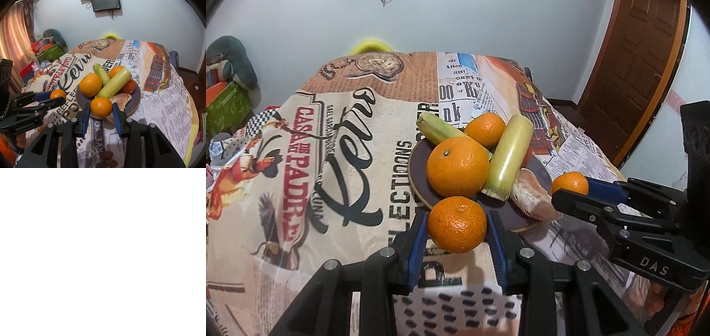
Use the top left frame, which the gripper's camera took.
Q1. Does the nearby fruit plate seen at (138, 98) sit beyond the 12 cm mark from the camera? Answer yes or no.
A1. Yes

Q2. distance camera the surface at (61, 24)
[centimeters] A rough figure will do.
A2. 103 cm

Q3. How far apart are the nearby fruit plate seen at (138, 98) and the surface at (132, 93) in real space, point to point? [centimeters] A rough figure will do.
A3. 3 cm

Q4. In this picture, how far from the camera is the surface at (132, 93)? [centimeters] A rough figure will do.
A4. 22 cm

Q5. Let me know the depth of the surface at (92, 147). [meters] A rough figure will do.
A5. 0.14 m

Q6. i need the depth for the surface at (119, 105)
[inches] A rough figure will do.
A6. 7 in

